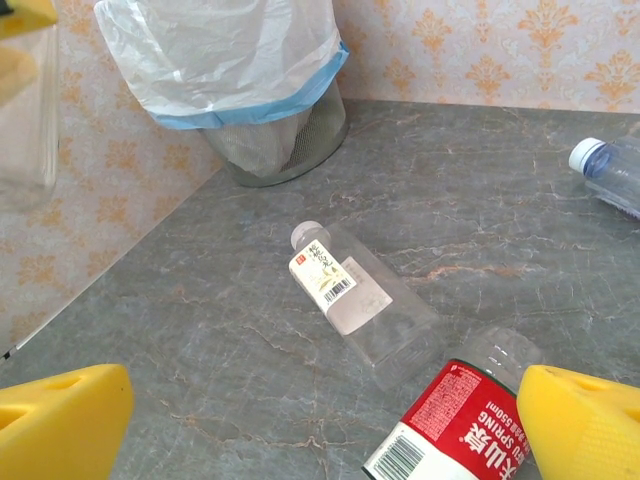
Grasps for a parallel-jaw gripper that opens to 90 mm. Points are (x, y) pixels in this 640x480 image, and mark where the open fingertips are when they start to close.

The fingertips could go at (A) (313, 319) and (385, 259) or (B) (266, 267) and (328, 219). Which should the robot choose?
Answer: A

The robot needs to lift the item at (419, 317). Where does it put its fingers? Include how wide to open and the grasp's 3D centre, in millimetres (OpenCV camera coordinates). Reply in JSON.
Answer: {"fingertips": [[311, 318], [388, 261]], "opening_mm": 90, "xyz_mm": [25, 49, 366]}

